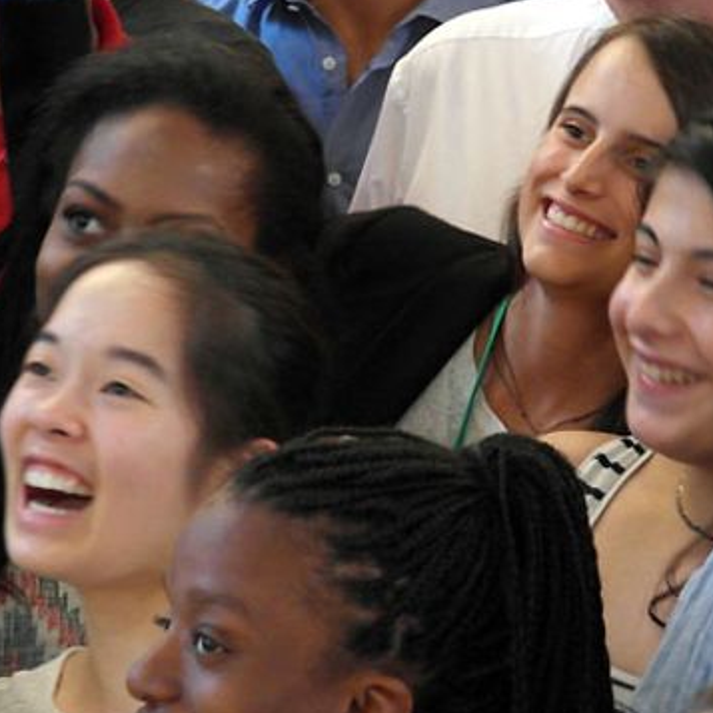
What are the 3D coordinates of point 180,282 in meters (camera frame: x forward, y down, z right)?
(4.22, -0.05, -0.13)

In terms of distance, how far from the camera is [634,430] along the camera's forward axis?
413 centimetres

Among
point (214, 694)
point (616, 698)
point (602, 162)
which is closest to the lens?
point (214, 694)

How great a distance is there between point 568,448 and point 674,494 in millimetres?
155

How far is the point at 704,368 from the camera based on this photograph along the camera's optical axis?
4109 mm

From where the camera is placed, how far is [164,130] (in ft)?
15.6

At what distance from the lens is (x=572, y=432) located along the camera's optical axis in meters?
4.49

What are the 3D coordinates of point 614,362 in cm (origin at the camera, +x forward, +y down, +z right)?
(470, 0, 21)

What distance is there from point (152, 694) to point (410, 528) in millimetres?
229

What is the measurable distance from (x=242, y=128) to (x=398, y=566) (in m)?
1.41

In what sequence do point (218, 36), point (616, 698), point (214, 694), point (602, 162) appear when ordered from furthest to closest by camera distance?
point (218, 36) > point (602, 162) > point (616, 698) > point (214, 694)

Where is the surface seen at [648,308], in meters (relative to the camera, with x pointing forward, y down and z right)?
(4.15, -0.03, 0.21)

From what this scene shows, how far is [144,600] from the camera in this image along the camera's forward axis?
407 cm

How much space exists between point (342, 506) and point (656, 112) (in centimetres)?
126

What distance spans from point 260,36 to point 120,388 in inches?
102

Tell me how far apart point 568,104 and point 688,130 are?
50 centimetres

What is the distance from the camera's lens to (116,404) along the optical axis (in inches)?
161

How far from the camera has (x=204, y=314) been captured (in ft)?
13.8

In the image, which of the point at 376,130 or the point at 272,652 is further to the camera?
the point at 376,130

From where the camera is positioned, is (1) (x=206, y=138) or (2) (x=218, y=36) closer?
(1) (x=206, y=138)

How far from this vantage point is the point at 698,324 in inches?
162

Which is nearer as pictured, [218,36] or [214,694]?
[214,694]

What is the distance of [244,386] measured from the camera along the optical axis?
419 cm
